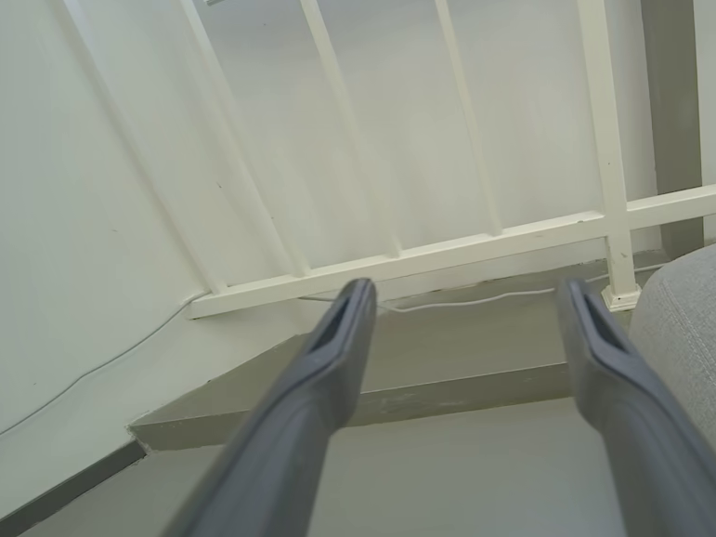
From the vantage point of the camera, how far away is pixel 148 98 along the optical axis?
2.988 ft

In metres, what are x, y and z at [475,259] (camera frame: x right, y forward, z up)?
(0.212, 0.797, 0.016)

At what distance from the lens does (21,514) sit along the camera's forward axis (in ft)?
3.180

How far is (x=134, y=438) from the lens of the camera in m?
1.037

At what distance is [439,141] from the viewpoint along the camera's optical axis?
3.091 ft

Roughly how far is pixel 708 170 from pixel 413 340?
693 millimetres

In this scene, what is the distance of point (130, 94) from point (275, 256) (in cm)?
41.3

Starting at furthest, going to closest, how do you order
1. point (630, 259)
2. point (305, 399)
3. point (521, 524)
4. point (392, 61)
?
point (392, 61), point (630, 259), point (521, 524), point (305, 399)

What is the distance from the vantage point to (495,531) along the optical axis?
22.60 inches

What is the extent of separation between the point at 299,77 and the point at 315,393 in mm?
983

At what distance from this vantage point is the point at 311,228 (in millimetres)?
1117

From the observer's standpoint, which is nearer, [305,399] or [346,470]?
[305,399]

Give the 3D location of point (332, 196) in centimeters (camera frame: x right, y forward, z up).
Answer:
(-5.3, 106.6, 16.5)

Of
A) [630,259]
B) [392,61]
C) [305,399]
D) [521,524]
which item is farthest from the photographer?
[392,61]

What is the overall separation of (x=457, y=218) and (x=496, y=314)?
9.43 inches

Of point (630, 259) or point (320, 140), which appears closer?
point (630, 259)

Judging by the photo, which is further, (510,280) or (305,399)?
(510,280)

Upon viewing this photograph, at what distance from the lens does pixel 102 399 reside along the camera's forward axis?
992 mm

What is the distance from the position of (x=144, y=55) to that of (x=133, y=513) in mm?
825

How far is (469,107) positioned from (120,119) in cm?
61.8

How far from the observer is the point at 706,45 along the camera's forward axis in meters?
0.700

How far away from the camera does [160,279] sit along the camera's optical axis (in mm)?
989

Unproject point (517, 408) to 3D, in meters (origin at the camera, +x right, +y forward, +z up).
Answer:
(0.269, 0.743, -0.238)
